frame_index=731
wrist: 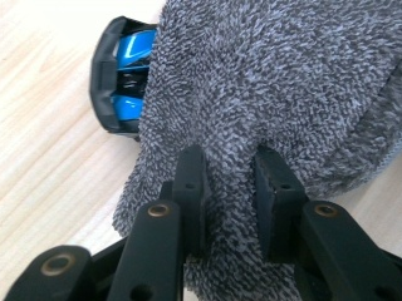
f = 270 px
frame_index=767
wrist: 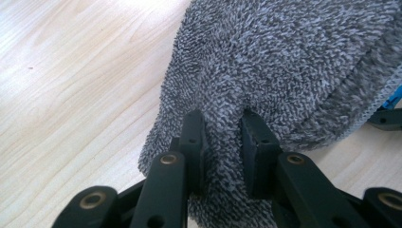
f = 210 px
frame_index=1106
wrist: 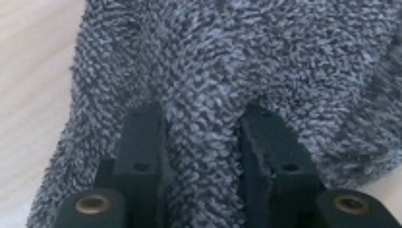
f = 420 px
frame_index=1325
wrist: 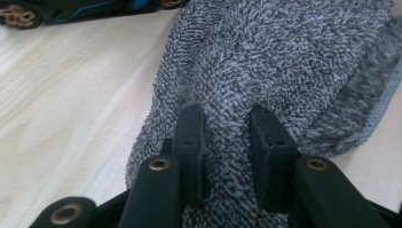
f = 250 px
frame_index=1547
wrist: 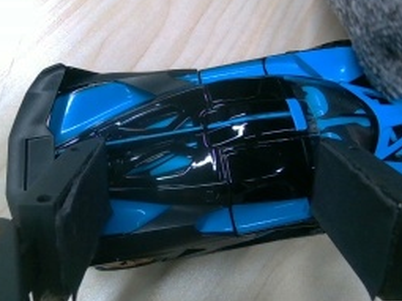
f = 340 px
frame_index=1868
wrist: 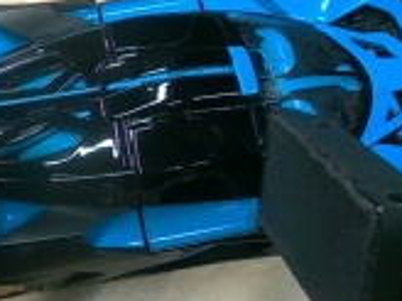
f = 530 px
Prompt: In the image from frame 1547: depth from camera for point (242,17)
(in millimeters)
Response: approx. 172 mm

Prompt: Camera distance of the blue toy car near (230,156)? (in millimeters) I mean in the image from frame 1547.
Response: approx. 107 mm

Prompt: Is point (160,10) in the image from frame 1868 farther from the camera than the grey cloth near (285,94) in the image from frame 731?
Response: yep

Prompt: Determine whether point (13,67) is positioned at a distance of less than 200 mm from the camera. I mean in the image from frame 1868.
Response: yep

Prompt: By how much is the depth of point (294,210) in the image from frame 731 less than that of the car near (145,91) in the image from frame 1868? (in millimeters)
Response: 41 mm

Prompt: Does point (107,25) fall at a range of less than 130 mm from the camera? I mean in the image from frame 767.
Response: nope

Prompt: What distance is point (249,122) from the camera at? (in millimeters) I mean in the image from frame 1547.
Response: approx. 111 mm

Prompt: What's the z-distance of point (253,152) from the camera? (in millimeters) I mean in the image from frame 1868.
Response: approx. 104 mm

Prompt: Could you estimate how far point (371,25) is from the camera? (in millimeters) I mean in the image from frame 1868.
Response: approx. 137 mm

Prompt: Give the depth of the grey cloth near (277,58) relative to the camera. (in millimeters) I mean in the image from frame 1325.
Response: approx. 94 mm

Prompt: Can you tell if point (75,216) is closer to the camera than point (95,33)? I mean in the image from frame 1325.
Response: yep

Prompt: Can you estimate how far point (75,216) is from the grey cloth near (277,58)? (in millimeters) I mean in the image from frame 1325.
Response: approx. 82 mm

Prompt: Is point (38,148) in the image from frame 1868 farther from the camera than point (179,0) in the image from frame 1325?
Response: nope

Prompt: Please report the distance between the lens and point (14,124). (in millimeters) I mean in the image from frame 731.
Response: approx. 182 mm

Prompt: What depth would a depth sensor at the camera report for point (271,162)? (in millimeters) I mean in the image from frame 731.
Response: approx. 86 mm

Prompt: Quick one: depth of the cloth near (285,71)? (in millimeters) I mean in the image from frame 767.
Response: approx. 95 mm

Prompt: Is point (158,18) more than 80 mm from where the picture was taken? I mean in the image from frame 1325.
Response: yep

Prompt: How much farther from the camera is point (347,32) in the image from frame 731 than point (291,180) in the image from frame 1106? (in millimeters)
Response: 21 mm

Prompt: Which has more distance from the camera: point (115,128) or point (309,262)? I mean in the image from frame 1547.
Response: point (309,262)

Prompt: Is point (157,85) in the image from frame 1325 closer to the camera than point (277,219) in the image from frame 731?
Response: nope

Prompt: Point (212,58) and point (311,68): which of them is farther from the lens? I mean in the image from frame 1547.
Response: point (212,58)

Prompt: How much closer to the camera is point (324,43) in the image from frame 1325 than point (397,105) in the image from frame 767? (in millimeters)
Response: 52 mm

